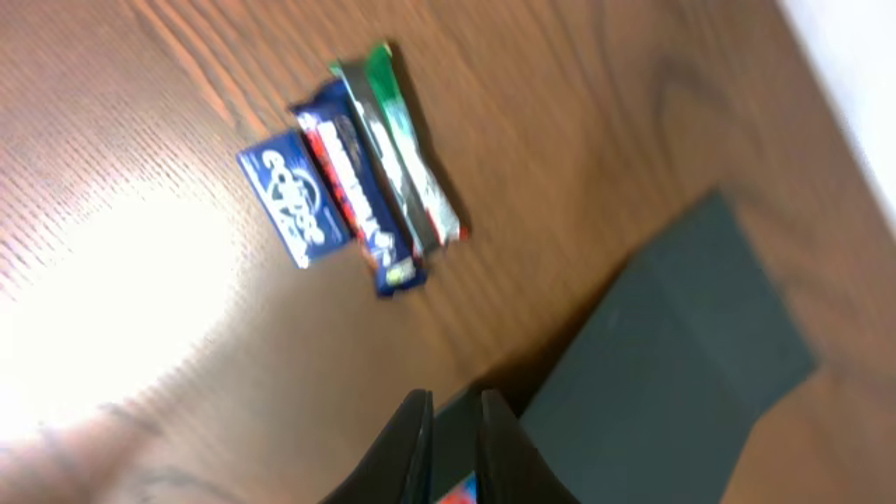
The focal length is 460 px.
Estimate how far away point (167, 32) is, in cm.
27.1
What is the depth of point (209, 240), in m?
0.297
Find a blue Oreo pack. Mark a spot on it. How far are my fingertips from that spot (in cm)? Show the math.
Where the fingertips would meet: at (446, 413), depth ≈ 9.5 cm
Blue Oreo pack: at (275, 161), depth ≈ 27.3 cm
Ahead = object depth - fingertip depth = 27.3 - 9.5 = 17.8 cm
Right of the fingertips ≈ -10.5 cm
Down from the fingertips ≈ -8.8 cm
Straight-line distance = sqrt(ahead^2 + right^2 + down^2) = sqrt(17.8^2 + (-10.5)^2 + (-8.8)^2) = 22.5 cm
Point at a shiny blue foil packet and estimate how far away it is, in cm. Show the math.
Position in the image: (322, 114)
Edge pixels: (316, 95), (407, 287)
Apparent span = sqrt((407 - 316)^2 + (287 - 95)^2) = 212 px
Real span ≈ 13.4 cm
Depth = focal length * real span / apparent span = 460 * 13.4 / 212 = 29.1 cm
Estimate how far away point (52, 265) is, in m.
0.285
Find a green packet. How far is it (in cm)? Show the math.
Position in the image: (381, 83)
Edge pixels: (361, 60), (444, 244)
Apparent span = sqrt((444 - 361)^2 + (244 - 60)^2) = 202 px
Real span ≈ 12.6 cm
Depth = focal length * real span / apparent span = 460 * 12.6 / 202 = 28.7 cm
